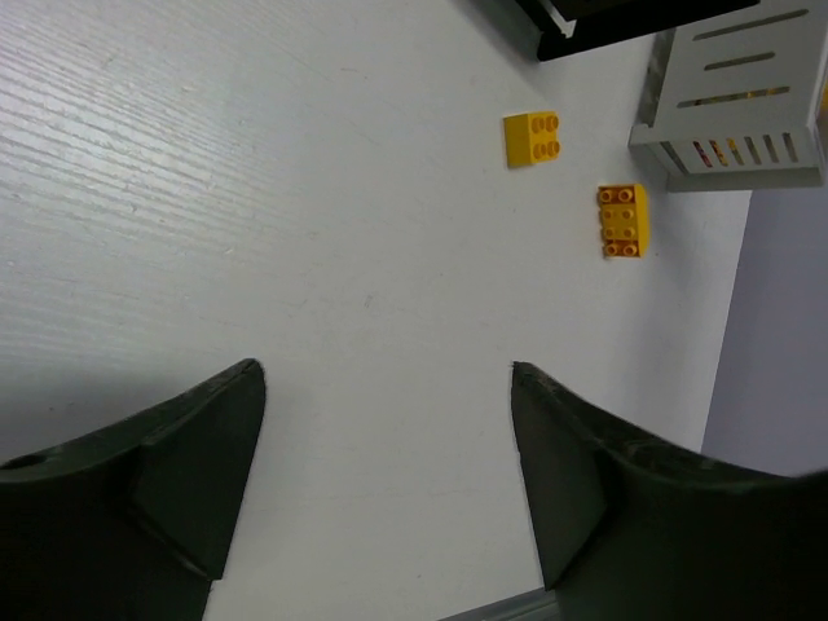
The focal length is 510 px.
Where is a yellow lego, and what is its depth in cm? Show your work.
Position in the image: (533, 142)
Opposite edges: (530, 114), (535, 163)
Size in the image = √((535 - 530)² + (163 - 114)²) = 49 px
Physical size ≈ 3.1 cm
Depth = focal length · physical size / size in the image = 510 · 3.1 / 49 = 32.3 cm
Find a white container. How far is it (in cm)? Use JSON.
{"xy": [738, 122], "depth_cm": 39.3}
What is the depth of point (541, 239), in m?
0.38
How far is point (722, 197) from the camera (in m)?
0.64
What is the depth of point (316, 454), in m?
0.27
